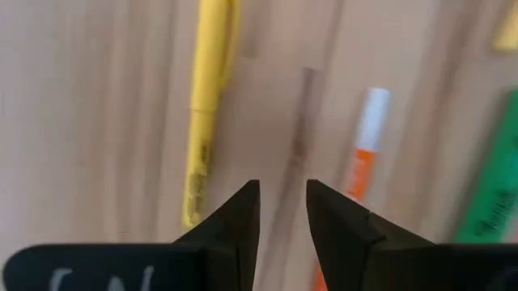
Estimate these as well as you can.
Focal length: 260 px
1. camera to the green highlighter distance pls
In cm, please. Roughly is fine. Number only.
13
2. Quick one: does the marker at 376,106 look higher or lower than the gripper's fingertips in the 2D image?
higher
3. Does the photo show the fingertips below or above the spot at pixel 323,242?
above
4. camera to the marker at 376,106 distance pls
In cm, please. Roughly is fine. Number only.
13
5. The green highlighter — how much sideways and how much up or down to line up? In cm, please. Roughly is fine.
right 11 and down 3
